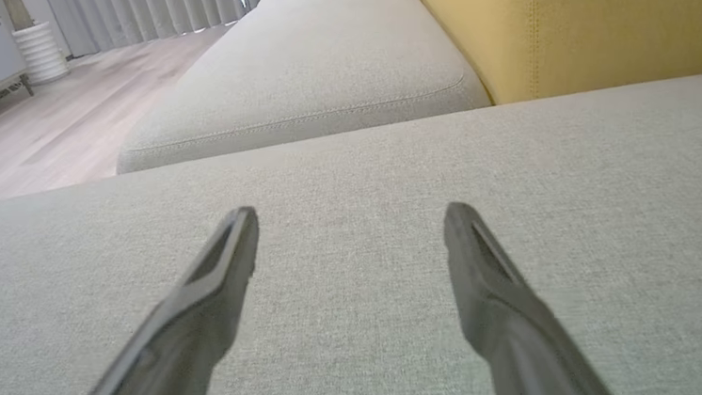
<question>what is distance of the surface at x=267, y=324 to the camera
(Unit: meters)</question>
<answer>0.239 m</answer>
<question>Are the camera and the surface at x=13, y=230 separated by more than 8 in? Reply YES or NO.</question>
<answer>YES</answer>
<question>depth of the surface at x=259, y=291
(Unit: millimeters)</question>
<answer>260 mm</answer>
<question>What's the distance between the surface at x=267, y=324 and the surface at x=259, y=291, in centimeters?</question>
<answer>2.6 cm</answer>
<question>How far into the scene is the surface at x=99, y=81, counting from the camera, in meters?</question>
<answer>2.771 m</answer>
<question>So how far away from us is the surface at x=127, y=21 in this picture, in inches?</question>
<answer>144.0 in</answer>
